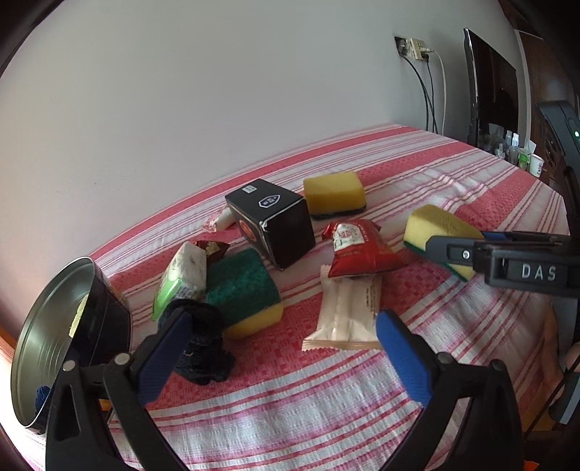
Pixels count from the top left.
The distance separating the red snack packet at (359, 250) and the green-topped sponge at (243, 290) is roughly 87 mm.
The distance separating the beige snack packet at (348, 312) and the black box at (272, 221) is roughly 88 mm.
The distance separating point (402, 219) and the green tissue pack at (181, 279) is roughly 214 mm.
The distance separating point (327, 433) and point (141, 154) is roughly 511 mm.
The distance separating point (323, 240) and point (339, 262) is roughly 68 mm.
The distance separating point (165, 80) and point (417, 344) is roughly 512 mm.
